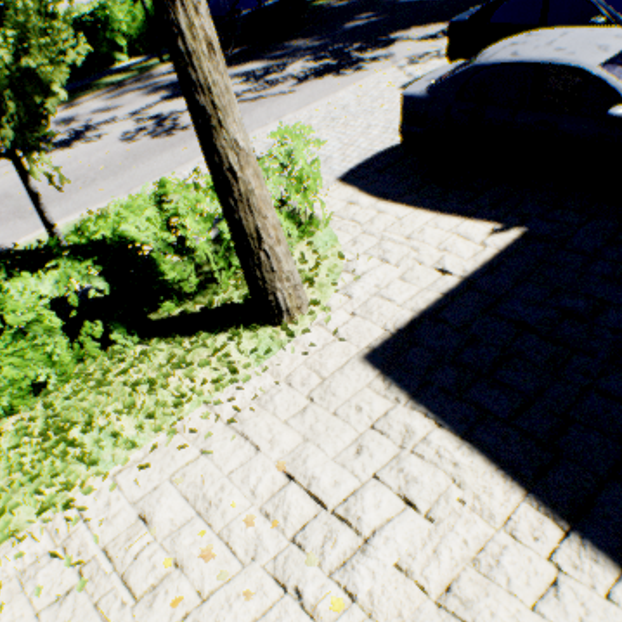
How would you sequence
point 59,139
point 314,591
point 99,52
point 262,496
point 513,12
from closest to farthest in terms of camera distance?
1. point 314,591
2. point 262,496
3. point 513,12
4. point 59,139
5. point 99,52

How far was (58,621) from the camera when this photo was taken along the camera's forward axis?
3.87 metres

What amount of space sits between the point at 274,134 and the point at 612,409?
5464mm

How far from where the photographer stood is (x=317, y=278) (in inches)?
277

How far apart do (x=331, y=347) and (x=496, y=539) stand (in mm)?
2593

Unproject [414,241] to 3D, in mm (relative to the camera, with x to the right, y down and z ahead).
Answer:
(1327, -868, 7318)

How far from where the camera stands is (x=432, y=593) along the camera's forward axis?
11.9 ft

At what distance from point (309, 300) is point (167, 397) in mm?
2047

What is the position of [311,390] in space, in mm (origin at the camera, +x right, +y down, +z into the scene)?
(-9, 798, 5400)

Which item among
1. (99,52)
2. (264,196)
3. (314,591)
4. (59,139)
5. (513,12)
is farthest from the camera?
(99,52)

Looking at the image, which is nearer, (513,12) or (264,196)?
(264,196)

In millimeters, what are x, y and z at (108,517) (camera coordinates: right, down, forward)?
(-1743, 1776, 4563)

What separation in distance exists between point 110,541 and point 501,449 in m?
3.28

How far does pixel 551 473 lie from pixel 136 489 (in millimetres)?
3439

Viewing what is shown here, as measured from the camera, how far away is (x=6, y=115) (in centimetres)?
700

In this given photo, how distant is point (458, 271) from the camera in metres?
6.60

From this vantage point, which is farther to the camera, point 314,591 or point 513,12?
point 513,12

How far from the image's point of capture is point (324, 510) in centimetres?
428

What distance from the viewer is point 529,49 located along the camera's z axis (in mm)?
7331

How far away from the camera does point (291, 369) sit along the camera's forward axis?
570cm

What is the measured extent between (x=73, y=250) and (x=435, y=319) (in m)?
4.00

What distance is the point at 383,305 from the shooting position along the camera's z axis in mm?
6309
